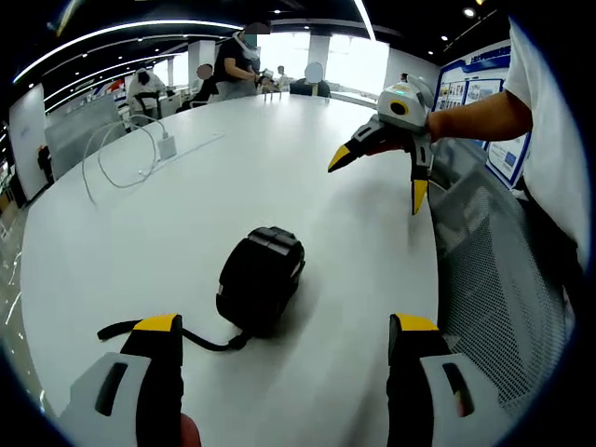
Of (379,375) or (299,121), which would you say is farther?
(299,121)

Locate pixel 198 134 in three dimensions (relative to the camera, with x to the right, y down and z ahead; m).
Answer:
(-0.316, -0.308, 0.554)

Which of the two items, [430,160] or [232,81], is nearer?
[430,160]

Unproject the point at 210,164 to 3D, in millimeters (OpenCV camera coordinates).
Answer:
(-183, -139, 398)

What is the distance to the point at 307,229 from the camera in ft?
0.908

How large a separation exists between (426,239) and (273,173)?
31.3cm

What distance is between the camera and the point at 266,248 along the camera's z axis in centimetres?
13.1

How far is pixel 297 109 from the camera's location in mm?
954

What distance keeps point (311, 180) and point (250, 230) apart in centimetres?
17.5

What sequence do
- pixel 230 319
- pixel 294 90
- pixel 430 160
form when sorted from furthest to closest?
pixel 294 90 → pixel 430 160 → pixel 230 319

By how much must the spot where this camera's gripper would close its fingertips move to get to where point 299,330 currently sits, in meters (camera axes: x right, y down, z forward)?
(0.003, 0.043, 0.060)

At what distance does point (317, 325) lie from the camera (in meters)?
0.181

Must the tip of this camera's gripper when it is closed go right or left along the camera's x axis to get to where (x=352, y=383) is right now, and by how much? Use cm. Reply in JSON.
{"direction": "right", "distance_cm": 5.3}

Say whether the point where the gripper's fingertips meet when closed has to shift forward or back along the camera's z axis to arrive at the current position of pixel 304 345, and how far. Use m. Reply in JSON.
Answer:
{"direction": "forward", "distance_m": 0.049}

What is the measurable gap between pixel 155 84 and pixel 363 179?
2.754 metres

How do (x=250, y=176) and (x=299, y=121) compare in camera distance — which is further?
(x=299, y=121)

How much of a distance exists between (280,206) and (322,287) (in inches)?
5.82

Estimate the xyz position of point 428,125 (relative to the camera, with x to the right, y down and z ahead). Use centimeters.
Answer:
(21.8, -16.3, 23.0)

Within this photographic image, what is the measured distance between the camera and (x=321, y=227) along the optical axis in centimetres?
28.2

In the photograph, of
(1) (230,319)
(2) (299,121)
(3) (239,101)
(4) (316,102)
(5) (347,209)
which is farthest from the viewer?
(4) (316,102)

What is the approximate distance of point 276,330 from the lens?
0.171m

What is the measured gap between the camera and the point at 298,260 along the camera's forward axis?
5.82 inches

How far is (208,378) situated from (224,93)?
1655 millimetres

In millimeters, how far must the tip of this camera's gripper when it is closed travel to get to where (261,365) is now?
79

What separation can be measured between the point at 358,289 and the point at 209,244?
0.193 metres

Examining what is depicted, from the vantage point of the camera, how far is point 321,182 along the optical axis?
37.6 centimetres

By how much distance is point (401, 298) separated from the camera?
206 millimetres
